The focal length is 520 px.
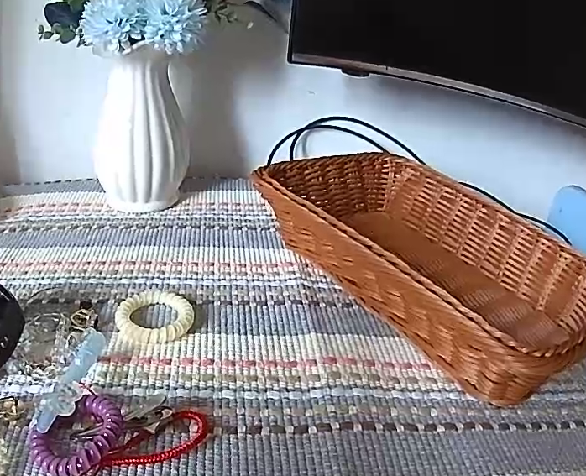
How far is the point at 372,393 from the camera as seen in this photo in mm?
298

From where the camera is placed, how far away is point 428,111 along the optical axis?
0.605 meters

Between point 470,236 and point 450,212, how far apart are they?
33mm

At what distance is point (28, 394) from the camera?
263 mm

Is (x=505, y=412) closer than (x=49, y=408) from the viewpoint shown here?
No

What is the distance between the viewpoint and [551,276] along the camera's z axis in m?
0.395

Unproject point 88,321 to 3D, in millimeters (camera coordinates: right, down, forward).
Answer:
(-140, 53, 331)

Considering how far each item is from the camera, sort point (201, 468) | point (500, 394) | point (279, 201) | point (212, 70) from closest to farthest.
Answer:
1. point (201, 468)
2. point (500, 394)
3. point (279, 201)
4. point (212, 70)

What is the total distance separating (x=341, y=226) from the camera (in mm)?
352

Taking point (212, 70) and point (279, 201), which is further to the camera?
point (212, 70)

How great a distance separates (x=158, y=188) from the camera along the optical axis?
491 millimetres

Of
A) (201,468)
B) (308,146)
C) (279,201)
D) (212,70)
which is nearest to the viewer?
(201,468)

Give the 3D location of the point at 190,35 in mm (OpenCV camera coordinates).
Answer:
(-82, -180, 420)

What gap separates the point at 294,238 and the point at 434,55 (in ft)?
0.761

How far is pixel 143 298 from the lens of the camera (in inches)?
14.03

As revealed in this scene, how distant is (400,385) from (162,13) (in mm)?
351

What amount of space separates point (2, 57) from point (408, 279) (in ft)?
1.651

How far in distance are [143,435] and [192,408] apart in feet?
0.116

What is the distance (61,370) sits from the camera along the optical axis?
0.285m

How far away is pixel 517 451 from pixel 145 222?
37.6 centimetres

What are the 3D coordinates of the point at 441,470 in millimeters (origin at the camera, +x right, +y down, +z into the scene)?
(82, 120, 249)

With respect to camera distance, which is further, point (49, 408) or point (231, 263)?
point (231, 263)

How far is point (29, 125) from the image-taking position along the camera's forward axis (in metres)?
0.546
